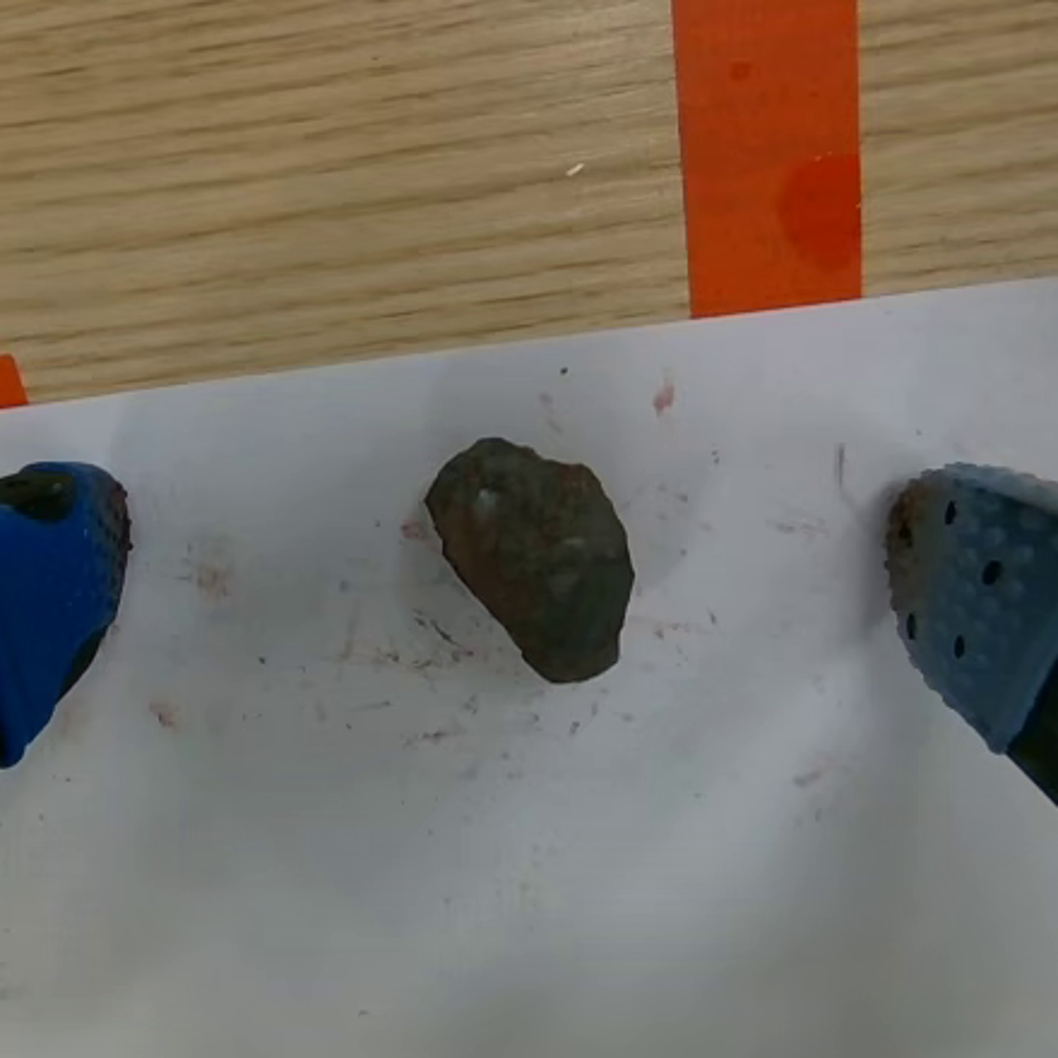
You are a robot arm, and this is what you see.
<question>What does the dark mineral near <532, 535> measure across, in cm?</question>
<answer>1.9 centimeters</answer>
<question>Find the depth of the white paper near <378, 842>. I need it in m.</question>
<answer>0.134 meters</answer>
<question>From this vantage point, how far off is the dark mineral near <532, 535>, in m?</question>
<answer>0.106 meters</answer>
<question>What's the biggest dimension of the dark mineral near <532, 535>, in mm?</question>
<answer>31 millimeters</answer>
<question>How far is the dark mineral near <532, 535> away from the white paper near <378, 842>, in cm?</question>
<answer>5.6 centimeters</answer>
